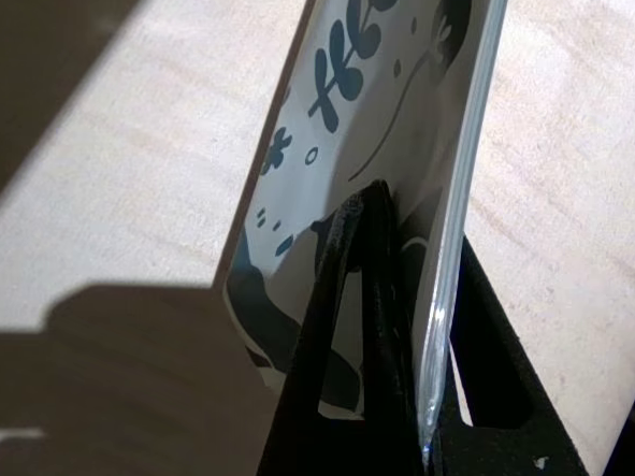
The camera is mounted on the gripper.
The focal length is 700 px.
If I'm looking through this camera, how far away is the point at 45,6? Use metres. 0.196 m.
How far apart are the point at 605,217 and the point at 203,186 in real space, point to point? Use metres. 0.129 m.
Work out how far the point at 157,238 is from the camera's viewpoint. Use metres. 0.195 m.
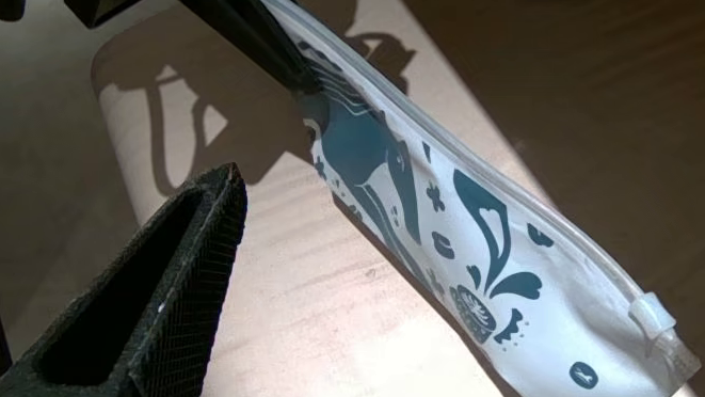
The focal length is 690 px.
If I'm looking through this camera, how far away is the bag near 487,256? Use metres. 0.233 m.
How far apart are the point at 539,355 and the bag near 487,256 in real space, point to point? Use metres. 0.038 m.
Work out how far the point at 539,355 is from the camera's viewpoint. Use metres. 0.229 m.
